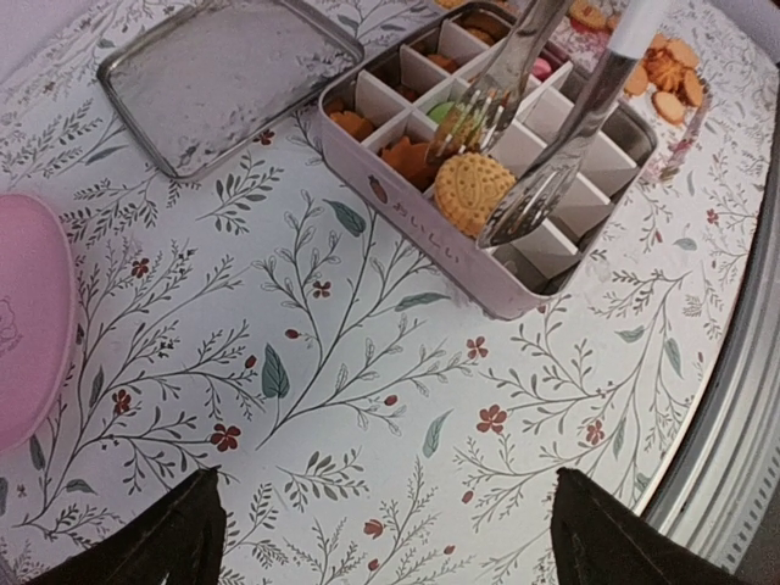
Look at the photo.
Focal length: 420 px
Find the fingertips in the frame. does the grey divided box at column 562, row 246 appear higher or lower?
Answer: In the frame, the grey divided box at column 562, row 246 appears higher than the fingertips.
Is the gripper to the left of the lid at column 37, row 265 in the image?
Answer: no
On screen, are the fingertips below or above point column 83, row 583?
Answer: In the photo, the fingertips are above point column 83, row 583.
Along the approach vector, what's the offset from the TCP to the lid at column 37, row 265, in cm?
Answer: Something like 15.5 cm.
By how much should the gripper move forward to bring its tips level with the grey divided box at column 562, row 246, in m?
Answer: Still 0.149 m.
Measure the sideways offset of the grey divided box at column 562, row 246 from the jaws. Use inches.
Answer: Best guess: 3.9 in to the right.
